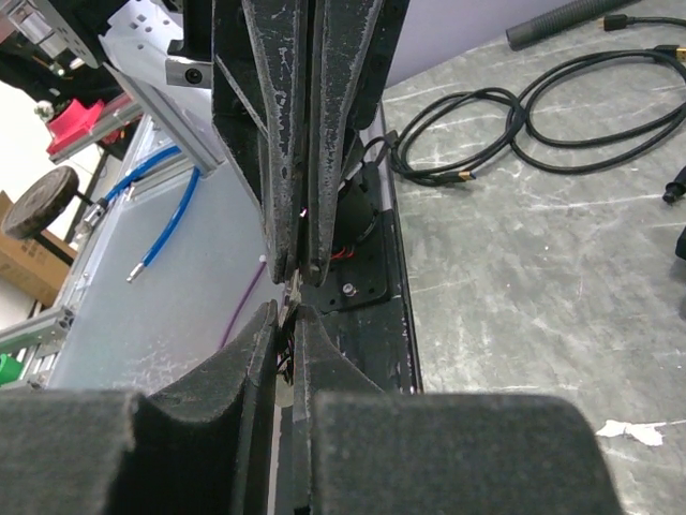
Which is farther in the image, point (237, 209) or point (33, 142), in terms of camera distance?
point (33, 142)

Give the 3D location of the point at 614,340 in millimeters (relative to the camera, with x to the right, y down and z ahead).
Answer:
(181, 56, 325)

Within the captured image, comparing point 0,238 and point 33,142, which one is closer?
point 0,238

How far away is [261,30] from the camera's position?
0.365 ft

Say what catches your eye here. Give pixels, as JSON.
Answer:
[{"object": "black cable", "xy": [530, 118]}]

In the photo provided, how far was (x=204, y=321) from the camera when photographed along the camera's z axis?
20.65 inches

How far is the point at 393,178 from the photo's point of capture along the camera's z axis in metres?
0.533

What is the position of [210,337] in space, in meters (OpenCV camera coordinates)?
(-0.146, 0.088, 0.502)

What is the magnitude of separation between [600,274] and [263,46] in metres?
0.329

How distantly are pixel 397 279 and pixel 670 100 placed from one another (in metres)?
0.285

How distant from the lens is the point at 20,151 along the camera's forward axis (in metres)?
2.685

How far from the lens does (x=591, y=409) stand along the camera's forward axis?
306 mm

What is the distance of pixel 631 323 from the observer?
32.7 centimetres

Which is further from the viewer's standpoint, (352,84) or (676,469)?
(676,469)

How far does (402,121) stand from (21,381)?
0.626m

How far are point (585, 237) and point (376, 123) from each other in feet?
1.045

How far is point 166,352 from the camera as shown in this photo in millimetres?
520

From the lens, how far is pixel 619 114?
1.454 ft
